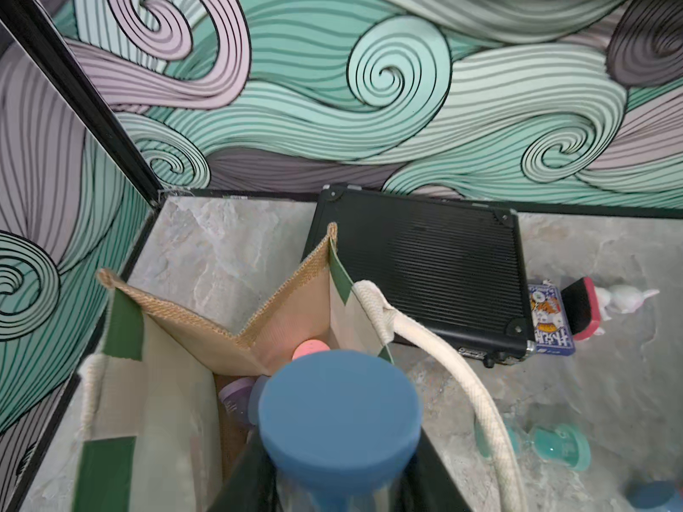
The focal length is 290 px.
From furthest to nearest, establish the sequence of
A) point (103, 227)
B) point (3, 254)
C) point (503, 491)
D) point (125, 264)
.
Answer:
point (125, 264)
point (103, 227)
point (3, 254)
point (503, 491)

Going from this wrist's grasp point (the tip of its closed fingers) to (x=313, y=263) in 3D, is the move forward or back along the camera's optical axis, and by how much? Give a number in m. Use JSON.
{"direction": "forward", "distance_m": 0.103}

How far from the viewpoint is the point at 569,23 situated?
33.6 cm

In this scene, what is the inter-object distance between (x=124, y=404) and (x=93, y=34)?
0.448 metres

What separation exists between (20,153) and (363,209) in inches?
17.46

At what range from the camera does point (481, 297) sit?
14.34 inches

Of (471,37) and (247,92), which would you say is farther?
(247,92)

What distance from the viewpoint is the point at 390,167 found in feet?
1.654

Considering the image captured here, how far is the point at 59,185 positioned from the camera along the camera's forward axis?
1.302 feet

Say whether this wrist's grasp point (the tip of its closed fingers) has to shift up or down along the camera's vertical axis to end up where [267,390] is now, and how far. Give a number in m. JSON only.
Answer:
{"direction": "up", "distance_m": 0.018}

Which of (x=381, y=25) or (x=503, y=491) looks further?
(x=381, y=25)

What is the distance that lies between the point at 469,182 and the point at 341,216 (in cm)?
25.6

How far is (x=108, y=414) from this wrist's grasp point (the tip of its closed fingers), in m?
0.131

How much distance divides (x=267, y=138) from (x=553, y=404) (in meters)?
0.538

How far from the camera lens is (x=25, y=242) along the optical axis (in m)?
0.359

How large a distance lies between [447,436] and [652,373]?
11.09 inches

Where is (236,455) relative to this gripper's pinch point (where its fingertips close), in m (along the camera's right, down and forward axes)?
(-0.118, 0.161, 0.226)

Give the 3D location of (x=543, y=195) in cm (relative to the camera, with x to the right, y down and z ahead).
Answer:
(36.5, -10.3, 53.1)

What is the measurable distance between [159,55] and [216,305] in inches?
12.90

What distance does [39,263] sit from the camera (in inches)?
14.76

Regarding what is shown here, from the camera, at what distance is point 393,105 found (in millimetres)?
422

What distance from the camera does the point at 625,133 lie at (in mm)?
434

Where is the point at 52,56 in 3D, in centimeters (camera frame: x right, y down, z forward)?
(-37.3, -24.0, 36.4)

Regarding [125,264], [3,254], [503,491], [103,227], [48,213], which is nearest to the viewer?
[503,491]

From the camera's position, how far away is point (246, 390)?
326 millimetres

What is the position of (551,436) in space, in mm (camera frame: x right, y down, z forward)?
(235, 189, 322)
